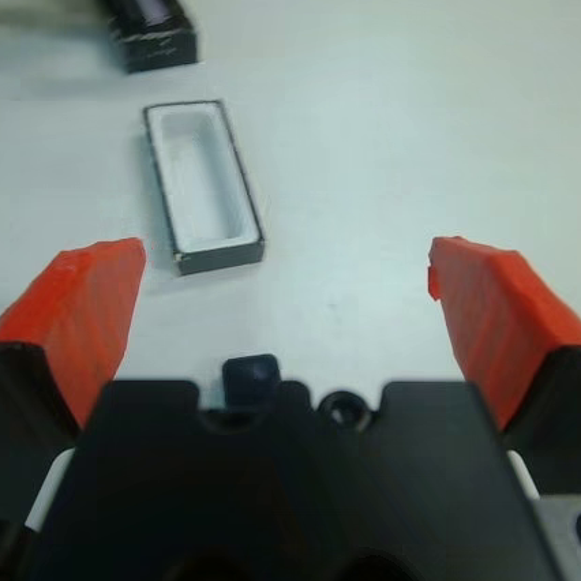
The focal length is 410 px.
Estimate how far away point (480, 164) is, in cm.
29.8
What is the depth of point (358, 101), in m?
0.306
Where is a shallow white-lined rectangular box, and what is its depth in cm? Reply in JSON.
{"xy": [201, 201], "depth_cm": 23.8}
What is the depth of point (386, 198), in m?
0.270
